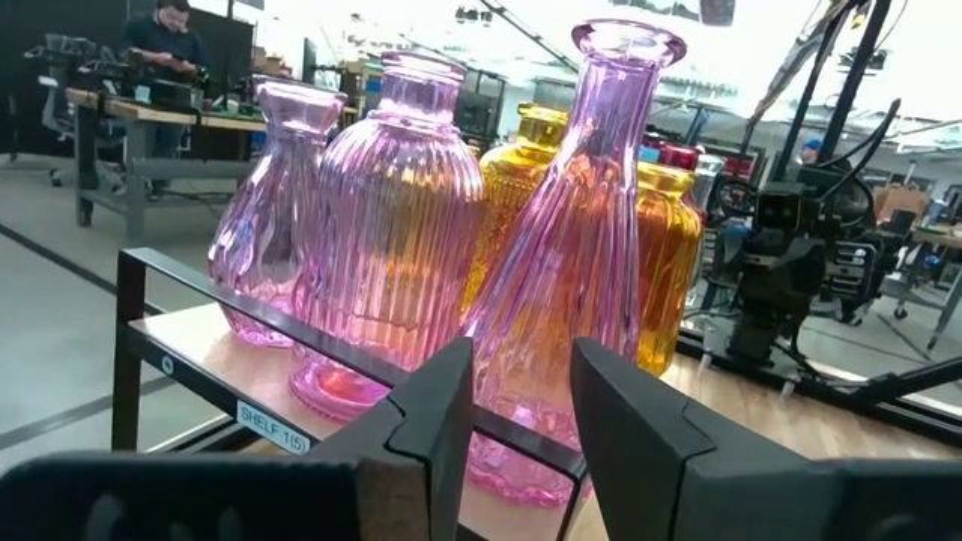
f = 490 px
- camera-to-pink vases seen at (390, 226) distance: 0.161 m
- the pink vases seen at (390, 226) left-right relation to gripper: left
